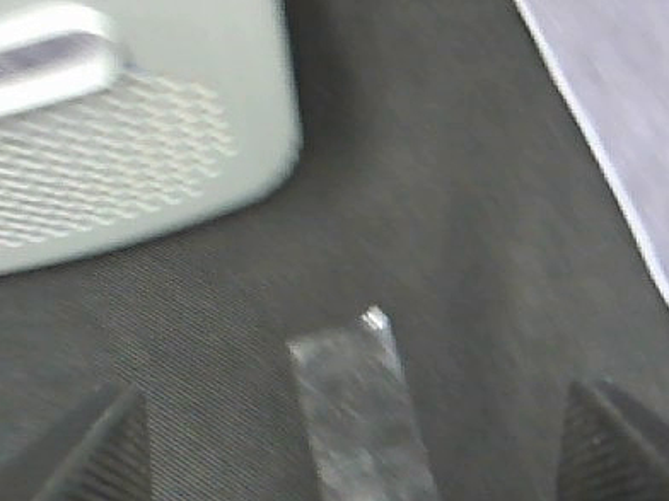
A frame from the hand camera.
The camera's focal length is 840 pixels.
Is the spot at <152, 109> nearer to the camera than the spot at <140, 374>, or the other way round?

Looking at the spot at <140, 374> and the spot at <152, 109>, what sits nearer the lens is the spot at <152, 109>.

Depth to the spot at <429, 389>, please. No need to be exact.

The spot at <429, 389> is at a depth of 14 inches.

Measure the straight-line distance from the spot at <140, 374> to the spot at <118, 222>. No need to be exact.

From the spot at <140, 374> to the spot at <118, 222> it is 3 inches.

At what distance from the camera does the spot at <352, 367> appear? No need to be exact.

The spot at <352, 367> lies at roughly 15 inches from the camera.

At what distance from the camera does the spot at <118, 222> appear? No need to be exact.

The distance between the lens and the spot at <118, 222> is 15 inches.

Is the spot at <369, 316> in excess of 20 inches from the lens?

no

